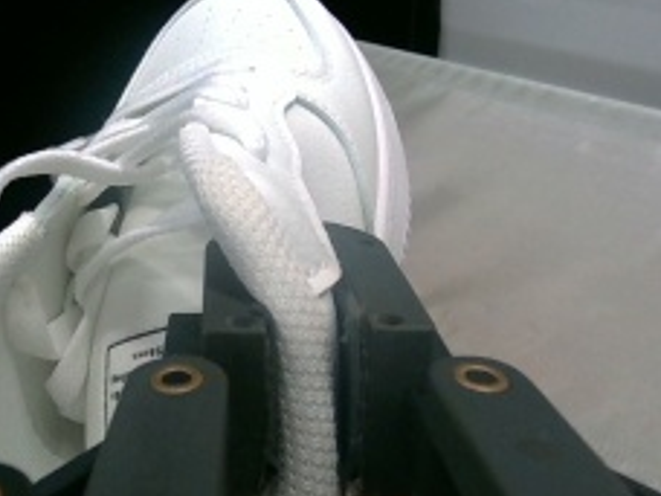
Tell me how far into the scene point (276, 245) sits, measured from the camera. It's roughly 9.0 cm from the lens.
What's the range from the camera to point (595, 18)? Around 161.4 cm.
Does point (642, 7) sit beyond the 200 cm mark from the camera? No.
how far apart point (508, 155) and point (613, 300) About 12.3 cm apart.
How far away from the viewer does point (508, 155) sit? Somewhere near 37.7 cm.
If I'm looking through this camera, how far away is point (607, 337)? It's 26.3 cm away.
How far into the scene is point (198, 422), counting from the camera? The depth is 6.3 cm.
